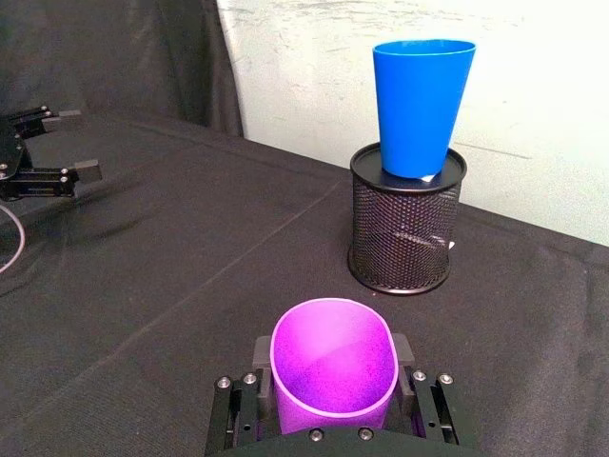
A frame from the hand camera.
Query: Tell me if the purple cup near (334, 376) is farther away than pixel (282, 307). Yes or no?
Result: no
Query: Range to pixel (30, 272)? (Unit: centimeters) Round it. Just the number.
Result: 36
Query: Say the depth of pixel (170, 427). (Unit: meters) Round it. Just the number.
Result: 0.22
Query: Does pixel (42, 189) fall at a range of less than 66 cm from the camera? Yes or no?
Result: yes
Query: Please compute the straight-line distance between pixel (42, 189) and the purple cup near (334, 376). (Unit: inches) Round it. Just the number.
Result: 11
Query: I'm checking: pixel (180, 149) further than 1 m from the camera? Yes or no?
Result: no
